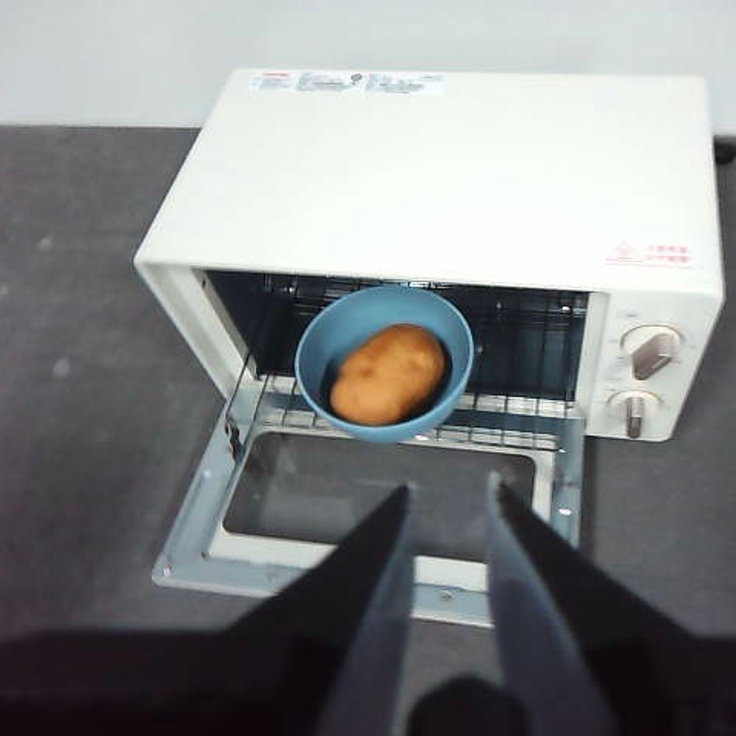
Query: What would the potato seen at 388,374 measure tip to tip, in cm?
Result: 8.5 centimeters
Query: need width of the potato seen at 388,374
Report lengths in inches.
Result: 2.3 inches
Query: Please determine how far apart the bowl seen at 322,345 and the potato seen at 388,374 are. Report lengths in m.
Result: 0.066 meters
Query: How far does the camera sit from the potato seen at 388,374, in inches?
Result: 17.8 inches
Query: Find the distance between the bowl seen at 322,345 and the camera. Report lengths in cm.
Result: 49.1 centimeters
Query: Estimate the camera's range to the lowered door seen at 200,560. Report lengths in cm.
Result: 48.6 centimeters
